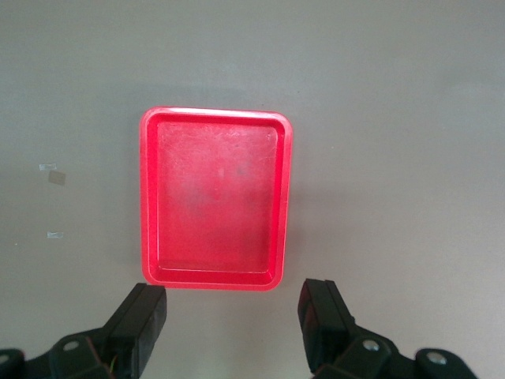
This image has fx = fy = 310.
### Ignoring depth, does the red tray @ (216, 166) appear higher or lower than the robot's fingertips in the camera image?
The red tray @ (216, 166) is higher in the camera image.

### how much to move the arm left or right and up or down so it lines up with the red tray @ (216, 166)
The move is 0.056 m to the left and 0.058 m up.

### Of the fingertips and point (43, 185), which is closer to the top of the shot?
Point (43, 185) is closer to the top edge than the fingertips.

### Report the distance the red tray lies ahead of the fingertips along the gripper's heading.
0.414 m from the fingertips.

